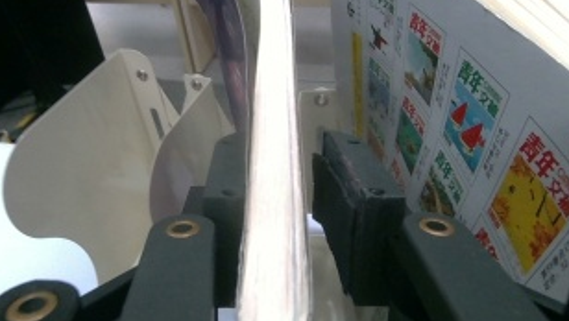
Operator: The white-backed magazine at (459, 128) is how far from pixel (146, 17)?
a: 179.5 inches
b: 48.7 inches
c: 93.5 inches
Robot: c
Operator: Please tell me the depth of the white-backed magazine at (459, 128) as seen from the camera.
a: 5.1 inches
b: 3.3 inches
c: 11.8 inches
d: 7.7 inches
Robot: a
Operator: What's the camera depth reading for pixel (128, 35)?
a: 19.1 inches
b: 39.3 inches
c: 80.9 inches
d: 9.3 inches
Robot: c
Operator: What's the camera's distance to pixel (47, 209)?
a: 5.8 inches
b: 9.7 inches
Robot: b
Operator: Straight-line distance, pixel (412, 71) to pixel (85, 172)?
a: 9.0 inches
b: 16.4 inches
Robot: a
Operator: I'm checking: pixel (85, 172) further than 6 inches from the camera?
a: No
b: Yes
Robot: b
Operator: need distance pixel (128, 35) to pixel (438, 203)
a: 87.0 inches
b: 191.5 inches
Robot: a
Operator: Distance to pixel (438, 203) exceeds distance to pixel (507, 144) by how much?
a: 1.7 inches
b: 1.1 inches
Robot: a
